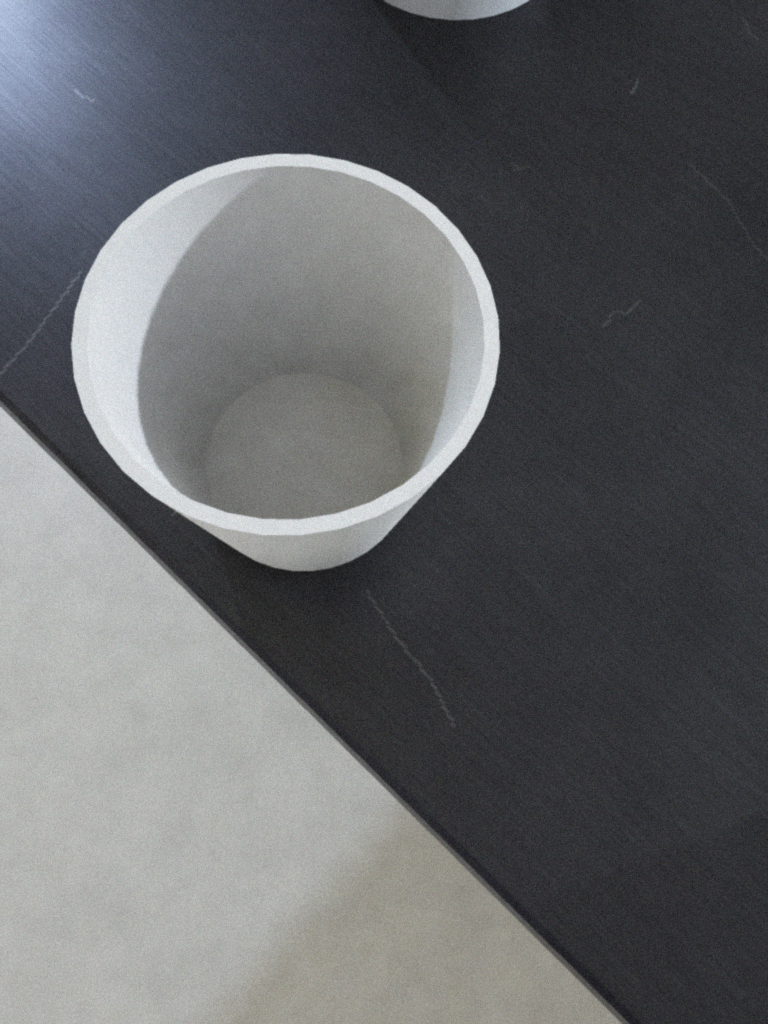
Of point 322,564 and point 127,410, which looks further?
point 322,564

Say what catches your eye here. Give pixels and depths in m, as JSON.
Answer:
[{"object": "cup", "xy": [286, 353], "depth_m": 0.252}]

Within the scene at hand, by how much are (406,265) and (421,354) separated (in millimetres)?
23

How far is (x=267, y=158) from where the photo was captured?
197 mm

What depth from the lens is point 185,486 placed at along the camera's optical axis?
21.9cm

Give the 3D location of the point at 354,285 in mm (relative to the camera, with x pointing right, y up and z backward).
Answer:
(-7, 54, -225)

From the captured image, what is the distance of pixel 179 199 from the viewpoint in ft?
0.64

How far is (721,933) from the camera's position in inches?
8.80

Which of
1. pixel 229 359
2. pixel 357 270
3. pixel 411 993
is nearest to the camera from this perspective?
pixel 357 270

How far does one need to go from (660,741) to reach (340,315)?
13.4cm

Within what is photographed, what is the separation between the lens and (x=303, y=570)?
0.806ft

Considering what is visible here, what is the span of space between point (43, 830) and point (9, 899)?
0.07 metres

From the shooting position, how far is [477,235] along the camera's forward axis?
281 mm

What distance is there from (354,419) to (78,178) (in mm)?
115

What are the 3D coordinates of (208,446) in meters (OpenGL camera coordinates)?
(-0.047, 0.018, -0.253)

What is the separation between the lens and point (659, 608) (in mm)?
247

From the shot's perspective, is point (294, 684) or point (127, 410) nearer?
point (127, 410)

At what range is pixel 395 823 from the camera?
1.03m
